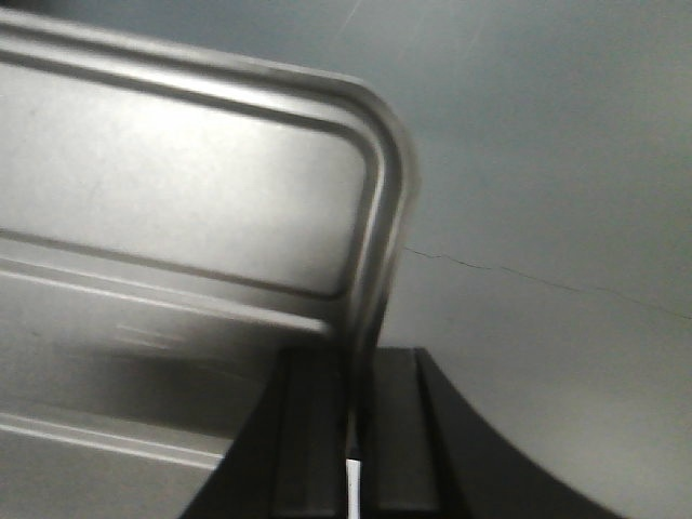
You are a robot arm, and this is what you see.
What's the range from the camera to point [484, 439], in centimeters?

7.8 cm

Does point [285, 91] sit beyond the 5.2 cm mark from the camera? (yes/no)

Yes

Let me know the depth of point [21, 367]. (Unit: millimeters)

116 mm

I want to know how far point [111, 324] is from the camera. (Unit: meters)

0.111 m

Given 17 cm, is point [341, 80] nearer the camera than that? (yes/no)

Yes

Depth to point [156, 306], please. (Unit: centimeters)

11.8 cm

